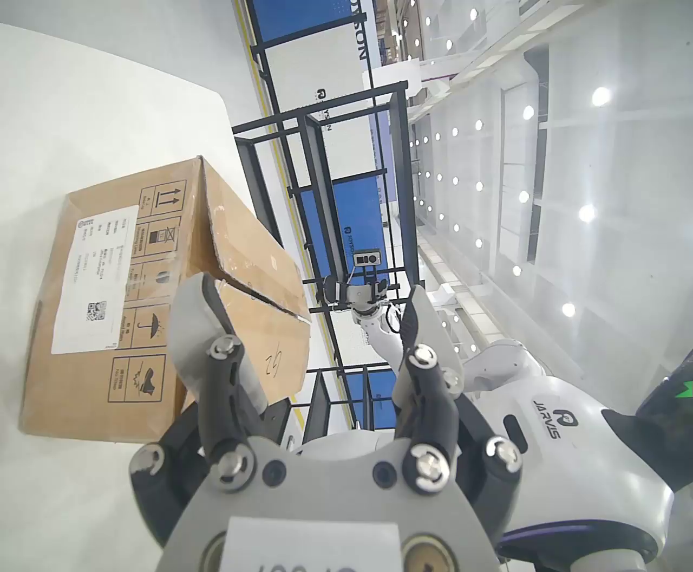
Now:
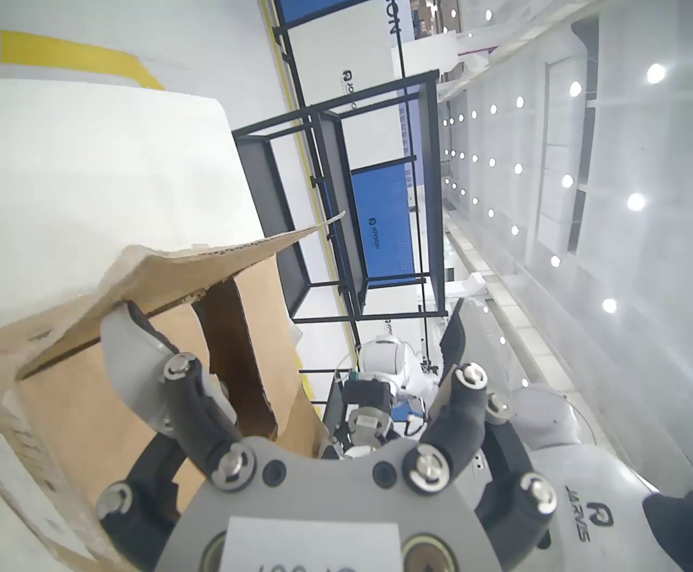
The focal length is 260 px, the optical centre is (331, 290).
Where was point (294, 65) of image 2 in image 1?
[270, 82]
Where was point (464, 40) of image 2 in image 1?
[427, 68]
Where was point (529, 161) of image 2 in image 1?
[489, 179]
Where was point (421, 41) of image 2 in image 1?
[388, 68]
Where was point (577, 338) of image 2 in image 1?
[541, 340]
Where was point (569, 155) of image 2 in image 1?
[523, 173]
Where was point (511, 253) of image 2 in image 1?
[476, 264]
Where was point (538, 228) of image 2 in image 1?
[499, 240]
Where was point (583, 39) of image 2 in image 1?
[535, 66]
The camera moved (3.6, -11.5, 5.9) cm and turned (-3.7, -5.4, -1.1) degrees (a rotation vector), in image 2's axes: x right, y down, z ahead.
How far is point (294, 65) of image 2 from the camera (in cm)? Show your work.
In image 1: (270, 82)
Lens distortion: too large to triangulate
Depth by eye ≈ 249.7 cm
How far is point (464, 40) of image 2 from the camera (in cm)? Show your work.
In image 1: (427, 68)
Lens distortion: too large to triangulate
Depth by eye ≈ 337.7 cm
